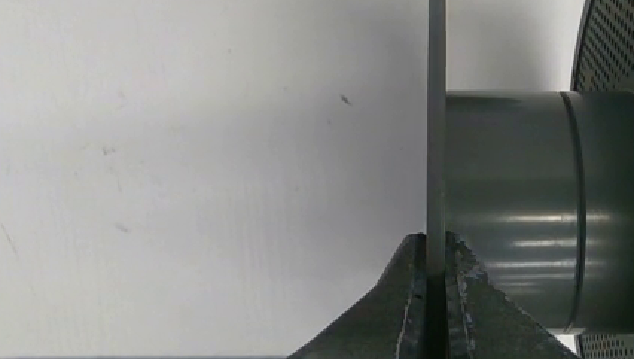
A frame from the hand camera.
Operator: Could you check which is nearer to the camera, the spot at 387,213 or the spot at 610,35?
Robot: spot at 610,35
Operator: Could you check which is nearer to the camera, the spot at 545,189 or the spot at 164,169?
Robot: spot at 545,189
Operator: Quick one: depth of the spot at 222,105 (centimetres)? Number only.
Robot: 34.4
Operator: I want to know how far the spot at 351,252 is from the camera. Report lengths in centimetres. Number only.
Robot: 33.2
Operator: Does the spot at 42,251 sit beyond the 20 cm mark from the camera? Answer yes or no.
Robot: yes
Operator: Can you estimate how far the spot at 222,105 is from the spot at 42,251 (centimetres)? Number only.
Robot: 11.8
